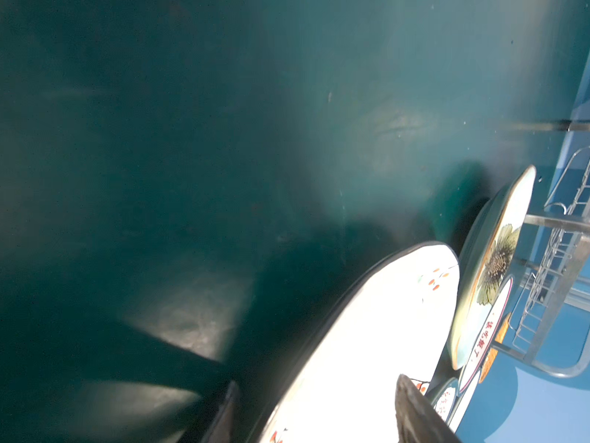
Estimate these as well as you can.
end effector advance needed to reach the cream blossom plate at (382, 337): 42mm
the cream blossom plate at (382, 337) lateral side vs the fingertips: right
